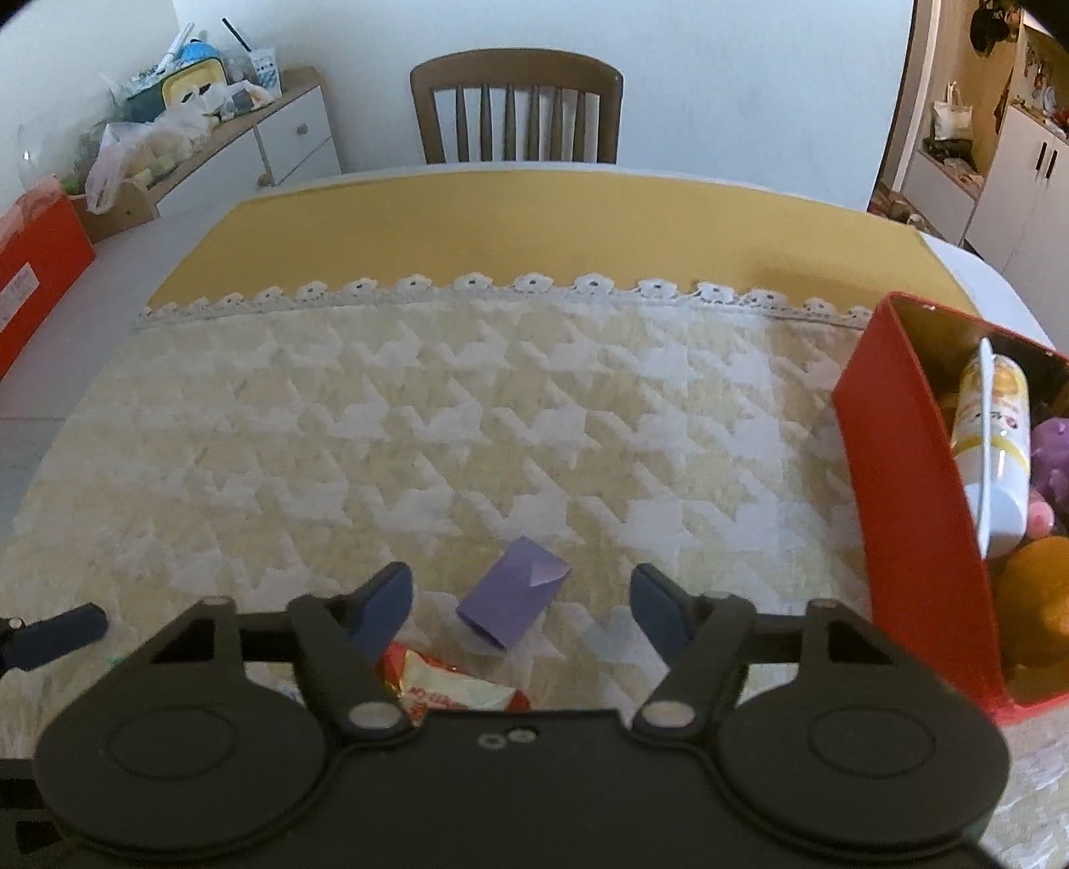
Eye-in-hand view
Q1. Let's figure out how wide the flat lilac rectangular block is. Tell me briefly.
A1. Approximately 0.023 m.

Q2. Quick check: how far is the flat lilac rectangular block at x=513, y=593 from the red open box at x=909, y=482? Tell me briefly.
A2. Looks like 0.151 m.

Q3. Check the length of the flat lilac rectangular block. Tell me briefly.
A3. Around 0.038 m long.

